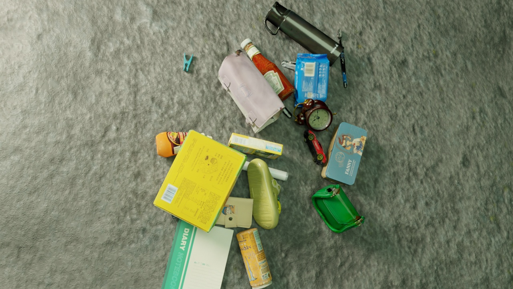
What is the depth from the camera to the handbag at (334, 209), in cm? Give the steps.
Opposite edges: (321, 188), (351, 228)
Real span parallel to the image plane ≈ 13.3 cm
Span in the image = sqrt((351 - 321)^2 + (228 - 188)^2) = 50 px
Focal length ≈ 370 px
Depth = focal length * real span / span in the image = 370 * 13.3 / 50 = 98.4 cm
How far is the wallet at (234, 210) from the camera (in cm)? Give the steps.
Opposite edges: (215, 222), (251, 222)
Real span parallel to the image plane ≈ 9.5 cm
Span in the image = 251 - 215 = 36 px
Depth = focal length * real span / span in the image = 370 * 9.5 / 36 = 97.6 cm
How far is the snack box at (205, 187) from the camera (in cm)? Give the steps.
Opposite edges: (219, 142), (180, 219)
Real span parallel to the image plane ≈ 21.6 cm
Span in the image = sqrt((219 - 180)^2 + (219 - 142)^2) = 86 px
Depth = focal length * real span / span in the image = 370 * 21.6 / 86 = 92.9 cm
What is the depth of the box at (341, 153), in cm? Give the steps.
Opposite edges: (354, 125), (336, 182)
Real span parallel to the image plane ≈ 17.0 cm
Span in the image = sqrt((354 - 336)^2 + (182 - 125)^2) = 60 px
Depth = focal length * real span / span in the image = 370 * 17.0 / 60 = 104.8 cm
